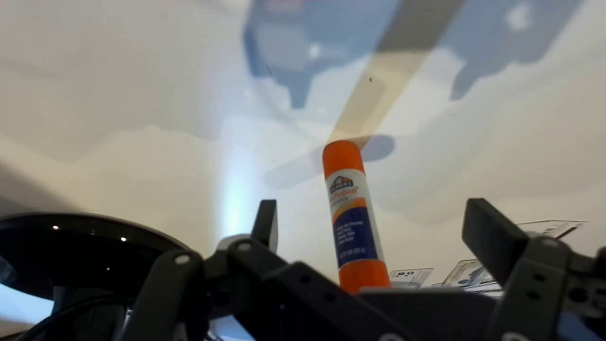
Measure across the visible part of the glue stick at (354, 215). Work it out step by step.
Actual size ≈ 2.5 cm
Edge pixels: (331, 219), (373, 212)
Size in the image = √((373 − 331)² + (219 − 212)²) = 43 px
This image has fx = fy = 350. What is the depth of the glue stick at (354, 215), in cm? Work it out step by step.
Depth = focal length × actual size ÷ size in the image = 350 × 2.5 ÷ 43 = 20.3 cm
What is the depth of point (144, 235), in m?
0.29
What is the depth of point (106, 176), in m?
0.24
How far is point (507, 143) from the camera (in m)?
0.25
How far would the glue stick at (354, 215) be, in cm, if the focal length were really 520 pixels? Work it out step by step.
Depth = focal length × actual size ÷ size in the image = 520 × 2.5 ÷ 43 = 30.2 cm
